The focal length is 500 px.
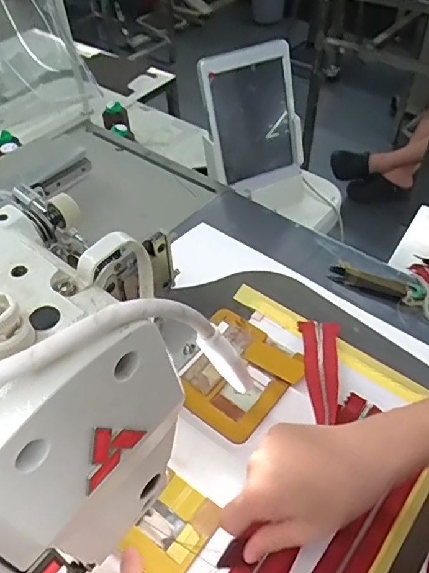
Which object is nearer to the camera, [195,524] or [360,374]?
[195,524]

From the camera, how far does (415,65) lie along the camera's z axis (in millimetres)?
1836

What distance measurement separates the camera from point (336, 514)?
12.24 inches

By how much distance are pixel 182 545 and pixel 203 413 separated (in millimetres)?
113

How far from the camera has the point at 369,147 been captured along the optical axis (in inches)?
107.49

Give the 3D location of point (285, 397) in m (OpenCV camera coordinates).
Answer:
(0.067, 0.104, 0.469)

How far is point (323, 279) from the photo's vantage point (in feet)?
1.88

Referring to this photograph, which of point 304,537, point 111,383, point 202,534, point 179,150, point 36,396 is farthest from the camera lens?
point 179,150

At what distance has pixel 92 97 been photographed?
1.06m

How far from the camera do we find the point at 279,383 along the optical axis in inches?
18.72

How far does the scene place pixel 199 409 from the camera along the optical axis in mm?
461

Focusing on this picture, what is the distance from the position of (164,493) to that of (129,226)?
0.38 meters

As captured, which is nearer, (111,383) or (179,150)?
(111,383)

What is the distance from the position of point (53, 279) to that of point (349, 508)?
8.94 inches

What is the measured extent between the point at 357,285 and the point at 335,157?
1682 mm

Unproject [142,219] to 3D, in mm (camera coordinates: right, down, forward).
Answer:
(-101, -94, 694)

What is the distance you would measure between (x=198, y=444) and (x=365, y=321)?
0.22m

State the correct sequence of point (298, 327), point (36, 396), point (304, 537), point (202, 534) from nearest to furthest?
1. point (36, 396)
2. point (304, 537)
3. point (202, 534)
4. point (298, 327)

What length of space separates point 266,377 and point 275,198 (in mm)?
441

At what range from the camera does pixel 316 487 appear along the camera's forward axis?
31.2cm

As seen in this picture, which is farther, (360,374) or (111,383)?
(360,374)

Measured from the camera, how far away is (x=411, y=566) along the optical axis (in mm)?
377

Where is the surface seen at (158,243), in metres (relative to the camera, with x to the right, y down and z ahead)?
(-0.053, -0.041, 0.466)
